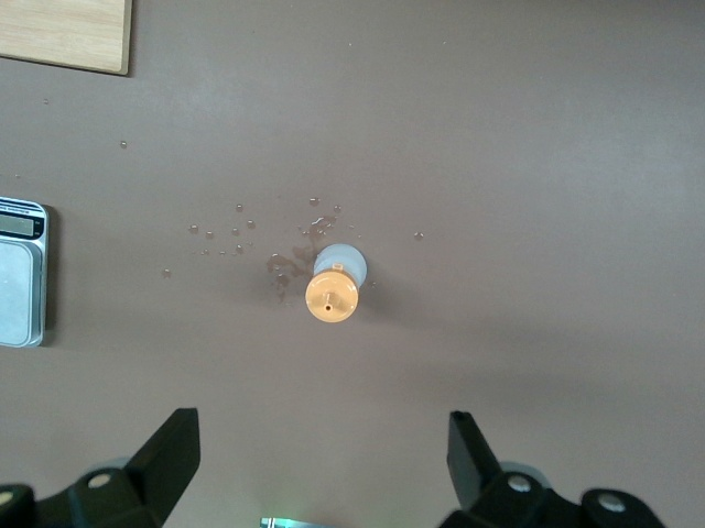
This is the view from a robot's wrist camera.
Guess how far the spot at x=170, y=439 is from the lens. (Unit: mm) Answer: 127 millimetres
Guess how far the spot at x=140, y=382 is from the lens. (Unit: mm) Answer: 620 millimetres
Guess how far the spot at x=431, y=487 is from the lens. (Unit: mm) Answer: 639 millimetres
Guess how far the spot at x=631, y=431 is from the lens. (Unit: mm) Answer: 615 millimetres
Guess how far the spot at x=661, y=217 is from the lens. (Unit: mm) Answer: 562 millimetres
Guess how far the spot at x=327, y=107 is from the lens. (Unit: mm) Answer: 548 millimetres
